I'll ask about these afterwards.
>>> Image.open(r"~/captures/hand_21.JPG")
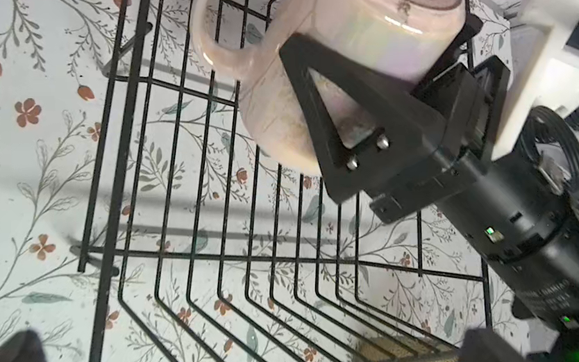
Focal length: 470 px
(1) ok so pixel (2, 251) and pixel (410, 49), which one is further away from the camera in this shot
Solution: Pixel (2, 251).
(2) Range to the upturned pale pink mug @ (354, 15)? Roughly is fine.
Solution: 209 mm.
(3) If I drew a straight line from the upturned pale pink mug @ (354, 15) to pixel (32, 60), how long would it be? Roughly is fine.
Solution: 213 mm.
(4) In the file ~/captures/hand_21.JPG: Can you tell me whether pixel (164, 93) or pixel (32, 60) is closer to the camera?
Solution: Pixel (32, 60).
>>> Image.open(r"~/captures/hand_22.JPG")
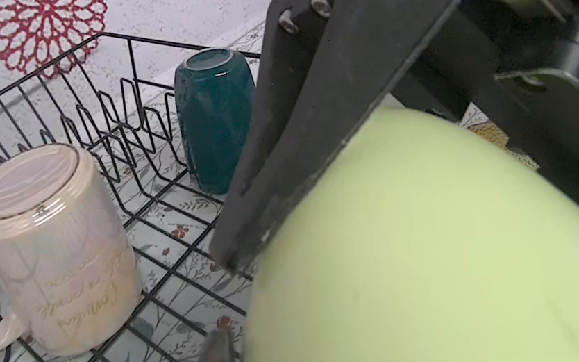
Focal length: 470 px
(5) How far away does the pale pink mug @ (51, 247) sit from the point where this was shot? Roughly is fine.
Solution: 292 mm.
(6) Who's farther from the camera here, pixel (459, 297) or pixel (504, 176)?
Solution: Pixel (504, 176).
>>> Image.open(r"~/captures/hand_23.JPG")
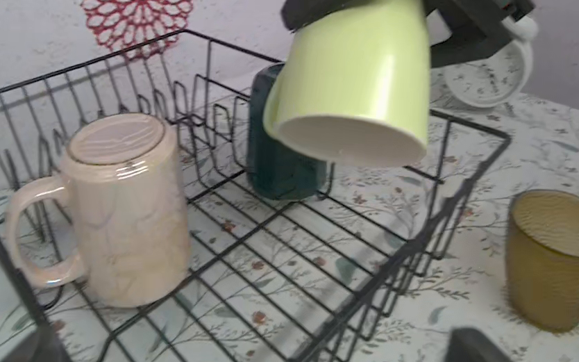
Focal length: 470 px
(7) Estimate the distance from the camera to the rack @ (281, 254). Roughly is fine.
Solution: 456 mm.
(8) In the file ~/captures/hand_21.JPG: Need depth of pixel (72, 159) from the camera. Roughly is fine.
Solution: 305 mm.
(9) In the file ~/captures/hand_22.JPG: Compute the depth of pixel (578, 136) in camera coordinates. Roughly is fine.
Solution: 124 mm.
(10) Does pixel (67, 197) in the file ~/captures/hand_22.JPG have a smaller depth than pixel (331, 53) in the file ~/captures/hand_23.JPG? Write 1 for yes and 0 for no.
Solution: 0
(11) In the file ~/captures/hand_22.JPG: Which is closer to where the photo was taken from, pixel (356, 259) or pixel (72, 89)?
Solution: Pixel (356, 259).
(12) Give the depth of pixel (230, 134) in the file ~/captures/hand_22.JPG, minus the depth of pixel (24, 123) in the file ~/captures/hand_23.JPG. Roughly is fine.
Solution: -144 mm.
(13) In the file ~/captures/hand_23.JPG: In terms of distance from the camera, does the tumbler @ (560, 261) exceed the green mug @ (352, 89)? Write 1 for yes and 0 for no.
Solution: 1
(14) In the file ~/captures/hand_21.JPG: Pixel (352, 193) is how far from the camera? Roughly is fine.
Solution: 244 mm.
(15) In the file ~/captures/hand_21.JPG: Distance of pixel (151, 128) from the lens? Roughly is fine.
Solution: 344 mm.
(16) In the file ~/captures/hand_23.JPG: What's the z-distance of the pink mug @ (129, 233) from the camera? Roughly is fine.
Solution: 337 mm.
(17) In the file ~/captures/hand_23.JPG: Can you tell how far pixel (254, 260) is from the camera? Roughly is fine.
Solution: 449 mm.
